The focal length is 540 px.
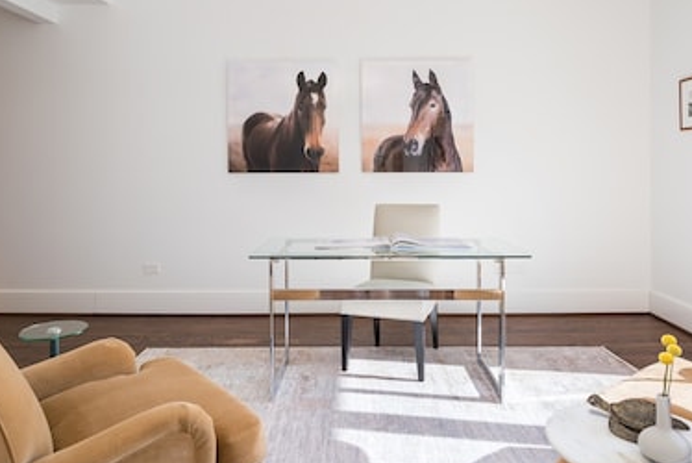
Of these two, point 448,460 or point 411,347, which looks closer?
point 448,460

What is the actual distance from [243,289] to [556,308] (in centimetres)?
269

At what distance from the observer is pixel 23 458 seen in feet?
4.82

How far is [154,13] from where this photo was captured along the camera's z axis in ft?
14.8

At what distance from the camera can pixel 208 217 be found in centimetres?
471

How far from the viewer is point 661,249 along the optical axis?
4429 millimetres

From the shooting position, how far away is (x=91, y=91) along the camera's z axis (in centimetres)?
460

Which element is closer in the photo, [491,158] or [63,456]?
[63,456]

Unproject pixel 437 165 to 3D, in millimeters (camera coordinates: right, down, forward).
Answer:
(791, -579, 4534)

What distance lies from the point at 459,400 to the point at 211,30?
11.5 ft

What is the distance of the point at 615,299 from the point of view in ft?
15.2

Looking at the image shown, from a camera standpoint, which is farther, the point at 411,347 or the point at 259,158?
the point at 259,158

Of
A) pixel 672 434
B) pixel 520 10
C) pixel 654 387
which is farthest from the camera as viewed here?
pixel 520 10

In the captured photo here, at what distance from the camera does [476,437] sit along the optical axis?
2650mm

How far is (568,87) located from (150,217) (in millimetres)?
3796

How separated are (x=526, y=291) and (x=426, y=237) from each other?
154cm

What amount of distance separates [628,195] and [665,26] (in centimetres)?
142

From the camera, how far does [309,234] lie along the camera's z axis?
4.70 m

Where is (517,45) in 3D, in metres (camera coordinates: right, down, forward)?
(1.48, -1.61, 4.43)

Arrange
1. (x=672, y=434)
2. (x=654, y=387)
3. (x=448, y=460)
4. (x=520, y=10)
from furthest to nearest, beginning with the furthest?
(x=520, y=10) > (x=448, y=460) > (x=654, y=387) > (x=672, y=434)

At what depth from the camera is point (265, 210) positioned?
469 centimetres

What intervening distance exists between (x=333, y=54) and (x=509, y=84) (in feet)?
5.05

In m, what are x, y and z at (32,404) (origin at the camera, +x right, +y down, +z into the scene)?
(-0.88, 0.48, 1.61)
